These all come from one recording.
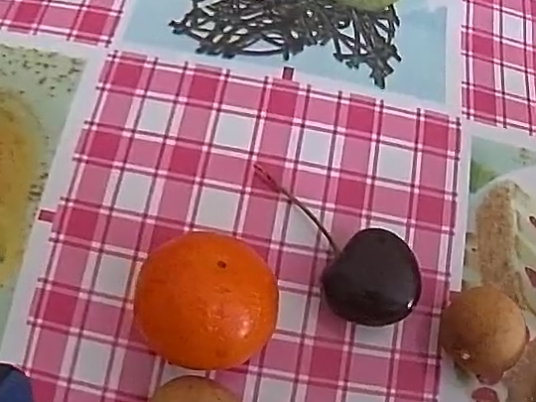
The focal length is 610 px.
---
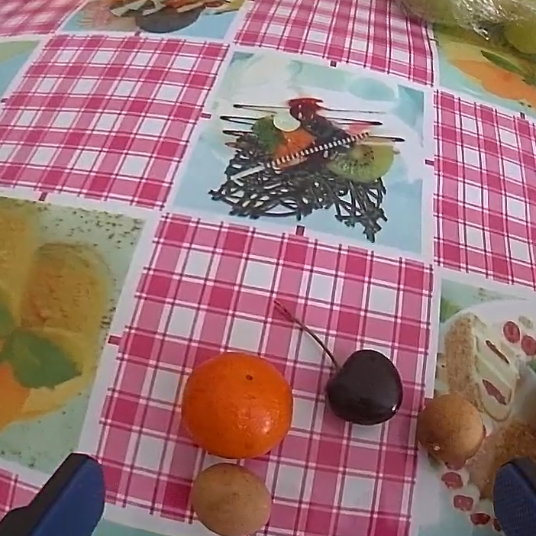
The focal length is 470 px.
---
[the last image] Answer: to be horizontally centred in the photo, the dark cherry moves left.
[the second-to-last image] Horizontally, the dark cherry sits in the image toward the right.
